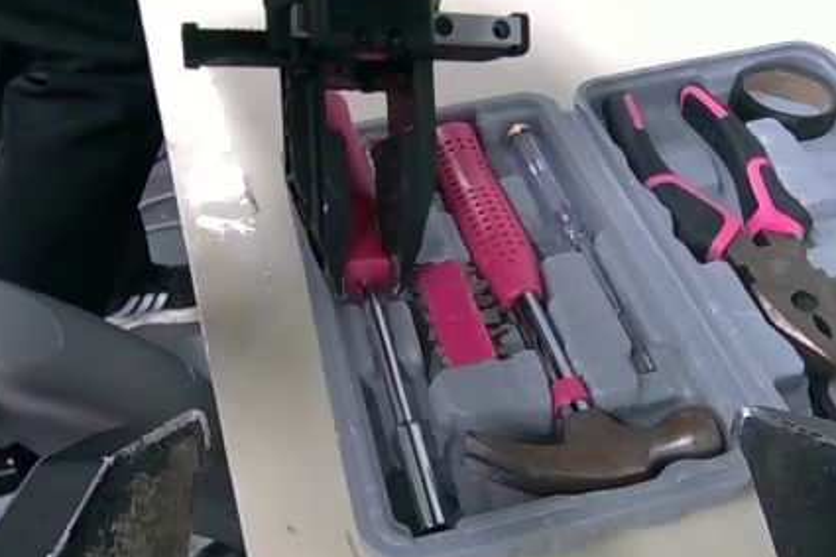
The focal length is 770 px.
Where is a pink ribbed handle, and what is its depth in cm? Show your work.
Pixel: (496, 239)
Opposite edges: (459, 227), (508, 203)
Size in pixels = √((508 - 459)² + (227 - 203)²) = 55 px
True size ≈ 2.1 cm
Distance from the camera = focal length · true size / size in pixels = 770 · 2.1 / 55 = 29.4 cm
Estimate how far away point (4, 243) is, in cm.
82.4
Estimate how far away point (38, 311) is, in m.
0.394
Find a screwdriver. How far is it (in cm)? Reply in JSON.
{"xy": [543, 185], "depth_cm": 29.9}
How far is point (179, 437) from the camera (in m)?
0.092
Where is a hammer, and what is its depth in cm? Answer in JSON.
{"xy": [600, 451], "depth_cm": 22.3}
